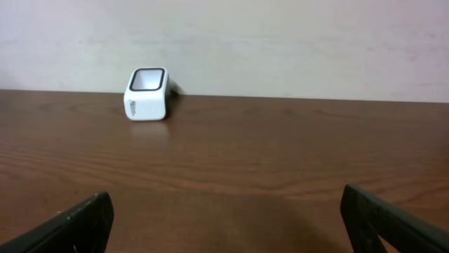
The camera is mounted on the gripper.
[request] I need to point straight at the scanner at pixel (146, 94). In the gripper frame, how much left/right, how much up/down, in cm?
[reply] You'd move 15.9 centimeters left and 6.5 centimeters down.
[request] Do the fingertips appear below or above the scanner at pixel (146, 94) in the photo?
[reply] In the photo, the fingertips are below the scanner at pixel (146, 94).
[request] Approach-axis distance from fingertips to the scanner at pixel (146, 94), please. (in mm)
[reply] 381 millimeters or so.
